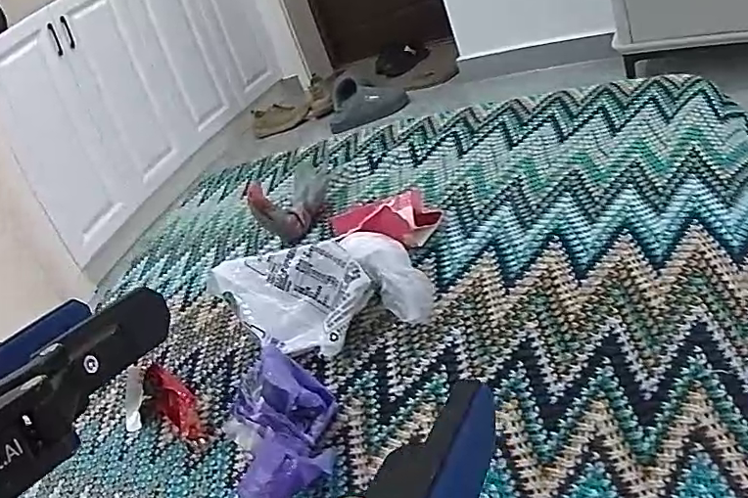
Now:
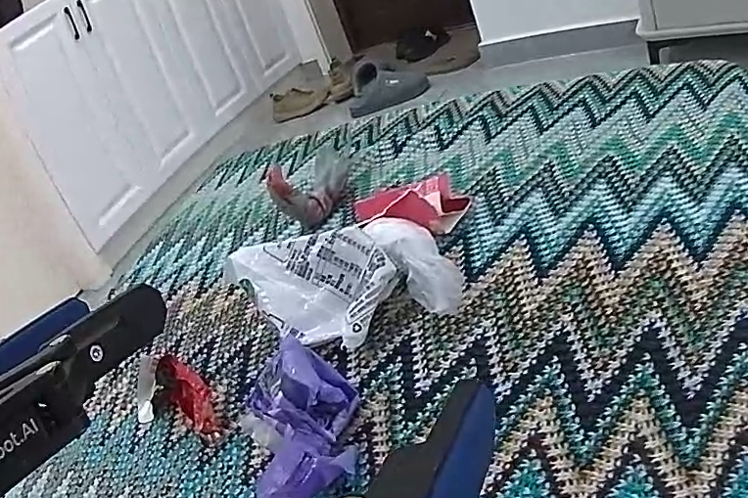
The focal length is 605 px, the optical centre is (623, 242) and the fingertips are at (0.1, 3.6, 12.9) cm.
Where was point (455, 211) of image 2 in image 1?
[427, 225]
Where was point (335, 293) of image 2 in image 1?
[313, 304]
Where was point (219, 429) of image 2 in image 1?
[204, 435]
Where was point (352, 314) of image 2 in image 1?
[330, 324]
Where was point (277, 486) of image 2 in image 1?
[259, 486]
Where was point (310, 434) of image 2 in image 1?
[290, 438]
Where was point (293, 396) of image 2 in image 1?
[274, 401]
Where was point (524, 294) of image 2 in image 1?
[491, 303]
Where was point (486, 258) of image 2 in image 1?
[456, 270]
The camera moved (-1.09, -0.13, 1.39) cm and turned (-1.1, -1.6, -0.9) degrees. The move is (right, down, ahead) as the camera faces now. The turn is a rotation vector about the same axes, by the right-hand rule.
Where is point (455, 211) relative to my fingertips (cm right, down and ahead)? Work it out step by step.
Same point in image 1: (427, 225)
Lens distortion: small
Corrected for the turn = (427, 225) rotated by (1.1, 1.6, 0.9) degrees = (446, 211)
Disparity in x = 446 - 455 = -9 px, too small to triangulate
Depth ~ 37.0 cm
Right of the camera ~ -10.6 cm
Down from the camera ~ -1.9 cm
From the fingertips = (right, down, depth) - fingertips = (-10.6, -1.9, 37.0) - (0.1, 3.6, 12.9) = (-10.7, -5.5, 24.1) cm
Between the fingers? no
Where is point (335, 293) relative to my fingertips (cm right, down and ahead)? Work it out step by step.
Same point in image 1: (313, 304)
Lens distortion: too large to triangulate
Depth ~ 30.6 cm
Right of the camera ~ -15.9 cm
Down from the camera ~ 2.8 cm
From the fingertips = (right, down, depth) - fingertips = (-15.9, 2.8, 30.6) - (0.1, 3.6, 12.9) = (-16.0, -0.8, 17.7) cm
Between the fingers? no
